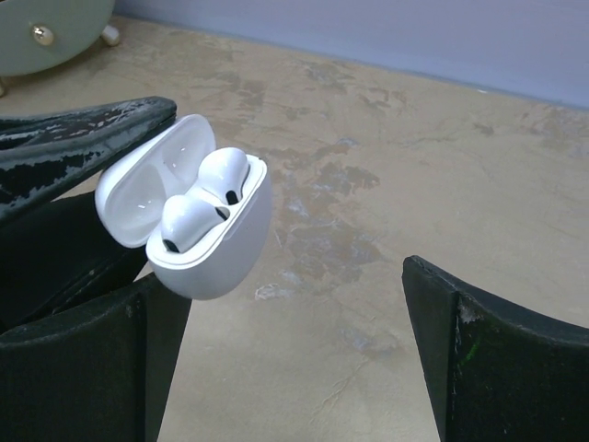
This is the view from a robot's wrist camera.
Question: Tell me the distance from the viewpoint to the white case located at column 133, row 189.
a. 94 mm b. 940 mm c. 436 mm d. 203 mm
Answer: a

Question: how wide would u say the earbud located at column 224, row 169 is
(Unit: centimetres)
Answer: 1.4 cm

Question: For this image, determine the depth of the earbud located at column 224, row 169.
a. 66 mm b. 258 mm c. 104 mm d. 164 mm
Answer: c

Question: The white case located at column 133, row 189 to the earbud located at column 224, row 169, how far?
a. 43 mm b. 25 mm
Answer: b

